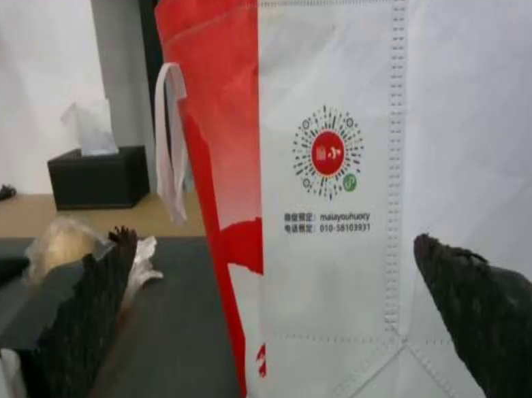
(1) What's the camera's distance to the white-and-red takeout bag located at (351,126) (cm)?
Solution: It's about 21.5 cm away.
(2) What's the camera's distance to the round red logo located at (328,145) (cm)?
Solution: It's about 21.8 cm away.
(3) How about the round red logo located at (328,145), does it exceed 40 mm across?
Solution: no
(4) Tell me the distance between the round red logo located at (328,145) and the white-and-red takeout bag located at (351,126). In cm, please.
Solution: ~1.7 cm
